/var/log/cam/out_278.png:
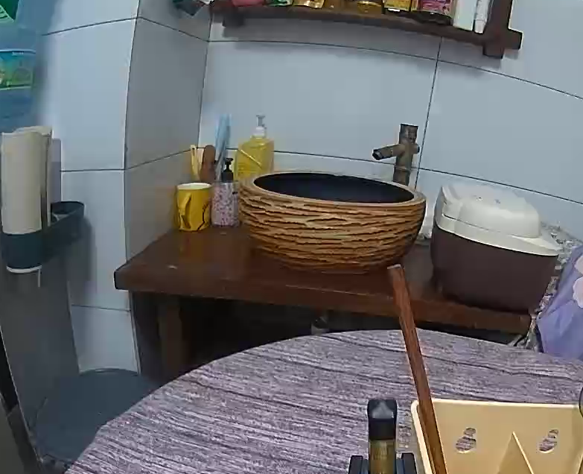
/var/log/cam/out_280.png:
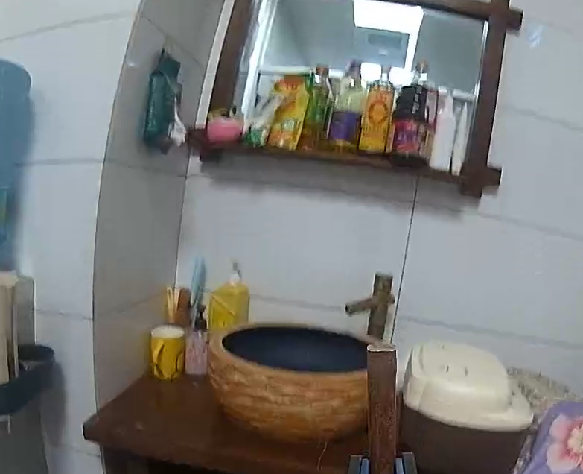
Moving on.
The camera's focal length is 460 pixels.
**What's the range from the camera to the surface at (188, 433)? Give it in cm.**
76.9cm.

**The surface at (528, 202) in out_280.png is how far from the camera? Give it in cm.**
105.6cm.

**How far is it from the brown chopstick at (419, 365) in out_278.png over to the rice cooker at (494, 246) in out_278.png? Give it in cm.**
52.9cm.

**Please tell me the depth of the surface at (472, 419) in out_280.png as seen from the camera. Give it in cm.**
61.3cm.

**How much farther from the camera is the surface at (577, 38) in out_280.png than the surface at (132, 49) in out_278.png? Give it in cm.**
23.1cm.

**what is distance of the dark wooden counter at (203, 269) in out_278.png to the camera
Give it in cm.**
84.7cm.

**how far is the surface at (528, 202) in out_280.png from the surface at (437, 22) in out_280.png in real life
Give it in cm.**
53.9cm.

